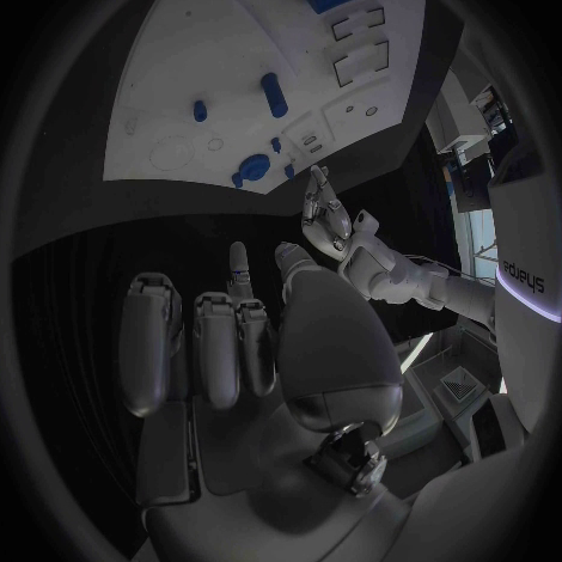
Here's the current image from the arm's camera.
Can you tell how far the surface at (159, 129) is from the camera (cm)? It's about 11.6 cm away.
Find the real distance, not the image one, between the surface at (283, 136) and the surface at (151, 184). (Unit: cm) 23.1 cm or so.
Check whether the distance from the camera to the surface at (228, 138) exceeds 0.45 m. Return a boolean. false
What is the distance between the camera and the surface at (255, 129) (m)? The depth is 0.194 m.
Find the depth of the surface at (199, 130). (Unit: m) Approximately 0.151 m.
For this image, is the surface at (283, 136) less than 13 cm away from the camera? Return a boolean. false
